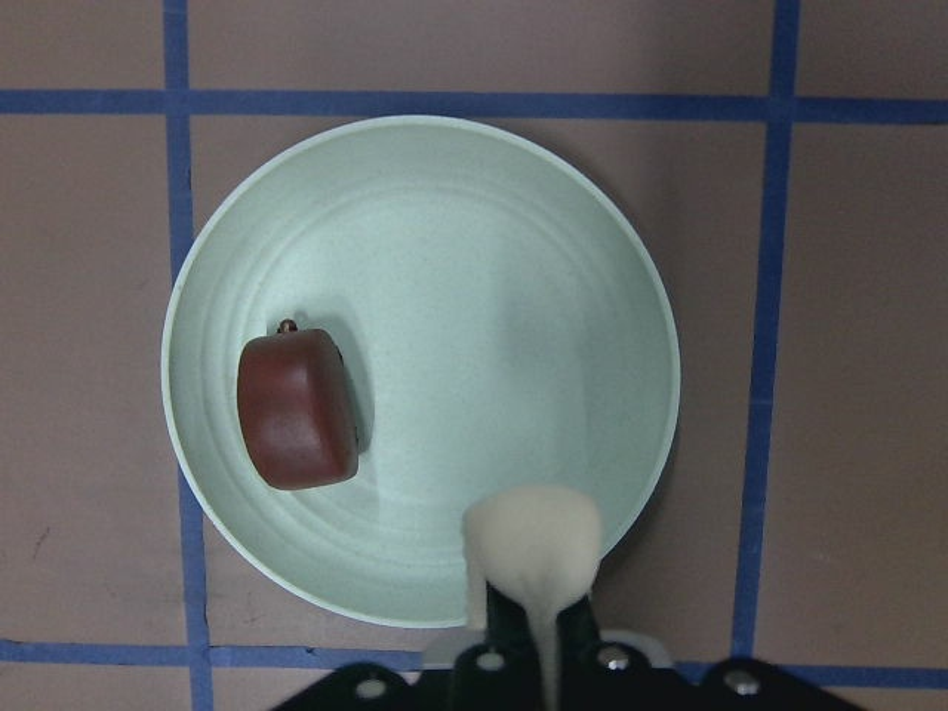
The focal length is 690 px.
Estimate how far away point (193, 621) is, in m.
0.30
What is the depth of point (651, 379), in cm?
26.5
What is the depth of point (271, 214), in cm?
26.5
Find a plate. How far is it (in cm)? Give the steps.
Pixel: (489, 251)
Edges: (189, 481), (645, 250)
Span in the image = sqrt((645 - 189)**2 + (481 - 250)**2) = 511 px
Real span ~ 19.6 cm
Distance = focal length * real span / span in the image = 690 * 19.6 / 511 = 26.5 cm
